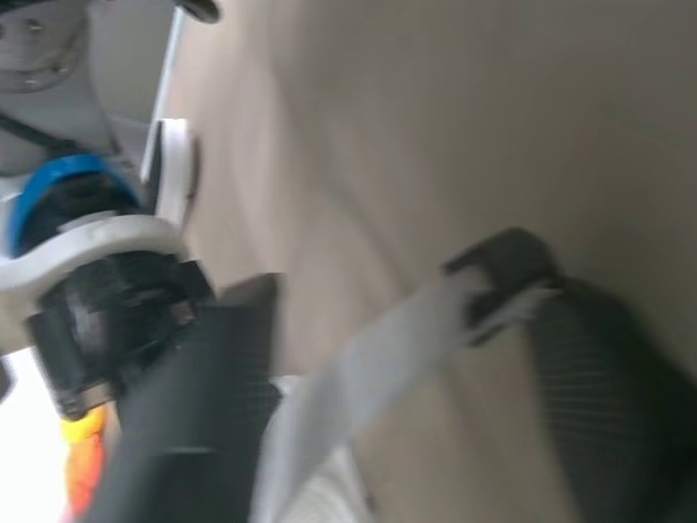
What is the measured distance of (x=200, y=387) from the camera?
0.067 m

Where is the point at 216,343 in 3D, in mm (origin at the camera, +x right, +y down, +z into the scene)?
(-19, 12, 75)

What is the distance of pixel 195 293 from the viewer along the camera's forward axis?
7.78 inches

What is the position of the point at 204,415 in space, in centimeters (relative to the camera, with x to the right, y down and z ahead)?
(-1.8, 1.9, 6.5)

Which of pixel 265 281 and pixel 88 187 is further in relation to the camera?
pixel 88 187

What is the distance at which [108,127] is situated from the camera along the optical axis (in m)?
0.236

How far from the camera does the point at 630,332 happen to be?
0.255 feet

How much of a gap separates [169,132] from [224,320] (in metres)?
0.422

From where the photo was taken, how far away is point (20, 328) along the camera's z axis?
0.558 ft

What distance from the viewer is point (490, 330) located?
0.089m

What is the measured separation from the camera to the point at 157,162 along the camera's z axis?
460 millimetres

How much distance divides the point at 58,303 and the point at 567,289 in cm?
15.7

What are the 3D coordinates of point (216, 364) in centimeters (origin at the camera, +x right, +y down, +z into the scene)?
(-1.8, 1.4, 7.1)

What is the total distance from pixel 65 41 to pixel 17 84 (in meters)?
0.025

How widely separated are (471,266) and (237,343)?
0.042 m

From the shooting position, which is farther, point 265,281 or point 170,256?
point 170,256

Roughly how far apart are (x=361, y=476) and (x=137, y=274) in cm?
10.3

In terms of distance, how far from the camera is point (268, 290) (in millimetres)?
95

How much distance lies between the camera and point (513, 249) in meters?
0.092

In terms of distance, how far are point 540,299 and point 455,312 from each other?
0.016 metres
